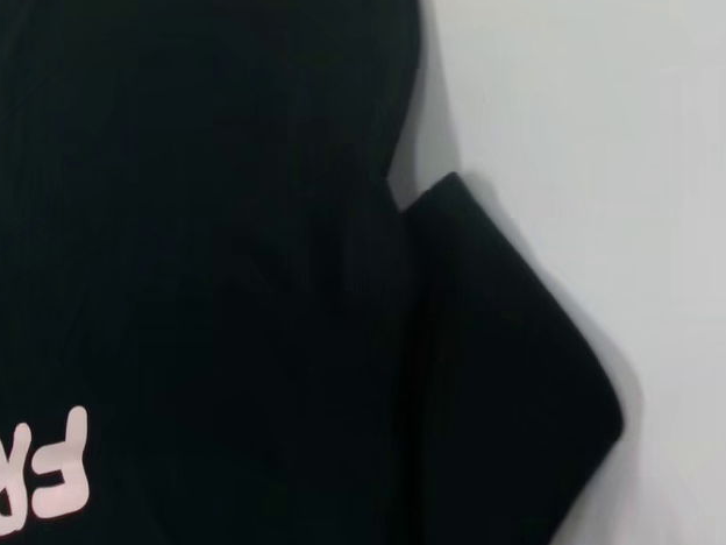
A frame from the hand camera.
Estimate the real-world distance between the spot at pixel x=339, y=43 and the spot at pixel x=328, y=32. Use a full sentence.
The segment joining the spot at pixel x=339, y=43 and the spot at pixel x=328, y=32 has a length of 10 millimetres.

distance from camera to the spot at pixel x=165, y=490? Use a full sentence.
From the viewpoint of this photo, the spot at pixel x=165, y=490 is 292 millimetres away.

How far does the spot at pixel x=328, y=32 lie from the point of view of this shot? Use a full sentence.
The spot at pixel x=328, y=32 has a depth from the camera of 323 millimetres.

